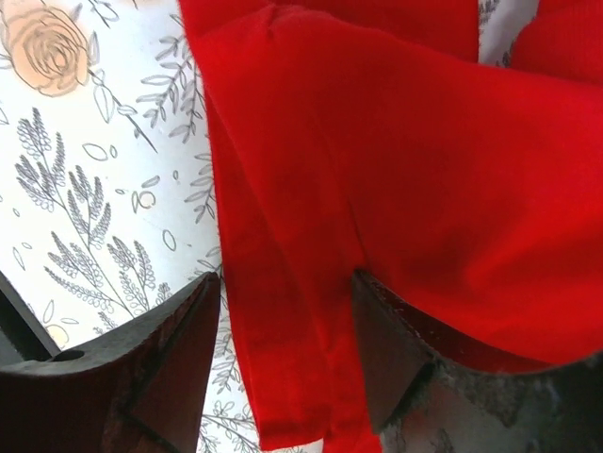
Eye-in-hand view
Is the spot at pixel [263, 434] further away from the camera than the spot at pixel [307, 120]? Answer in JSON.
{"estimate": true}
distance the spot at pixel [356, 109] and the spot at pixel [275, 254]
Measure in cm. Answer in JSON.
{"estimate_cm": 5.6}
Range to the spot at pixel [582, 208] (cm)? Answer in JSON.
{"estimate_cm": 13.2}
Check which of the spot at pixel [275, 254] and the spot at pixel [354, 103] is farther from the camera. Answer in JSON.
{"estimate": "spot at pixel [275, 254]"}
What's the depth to the spot at pixel [356, 109] (cm)? Answer in JSON.
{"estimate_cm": 12.6}
What is the distance between the camera and the spot at pixel [194, 293] (cm)? Answer in JSON.
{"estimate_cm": 11.6}
Kindly provide the distance between the spot at pixel [263, 434] and the spot at pixel [582, 208]. Measure in cm. Answer in JSON.
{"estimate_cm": 14.2}
